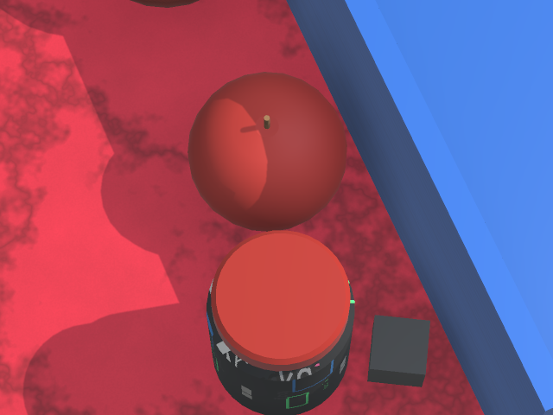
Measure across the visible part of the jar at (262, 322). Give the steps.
True size ≈ 5.9 cm
Endpoints: (207, 322), (352, 322)
Size in pixels = 352 − 207 = 145 px
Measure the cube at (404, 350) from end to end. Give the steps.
True size ≈ 2.4 cm
Endpoints: (371, 348), (427, 353)
Size in pixels = √((427 − 371)² + (353 − 348)²) = 56 px
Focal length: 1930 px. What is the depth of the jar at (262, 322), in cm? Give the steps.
Depth = focal length × true size / size in pixels = 1930 × 5.9 / 145 = 78.5 cm
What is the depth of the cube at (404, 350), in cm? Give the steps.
Depth = focal length × true size / size in pixels = 1930 × 2.4 / 56 = 82.7 cm
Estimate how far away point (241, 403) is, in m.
0.85
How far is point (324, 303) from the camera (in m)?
0.77
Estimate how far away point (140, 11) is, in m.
0.92
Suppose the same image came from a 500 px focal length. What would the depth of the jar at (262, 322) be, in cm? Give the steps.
Depth = focal length × true size / size in pixels = 500 × 5.9 / 145 = 20.3 cm
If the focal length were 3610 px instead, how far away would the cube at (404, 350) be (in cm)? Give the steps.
Depth = focal length × true size / size in pixels = 3610 × 2.4 / 56 = 154.7 cm
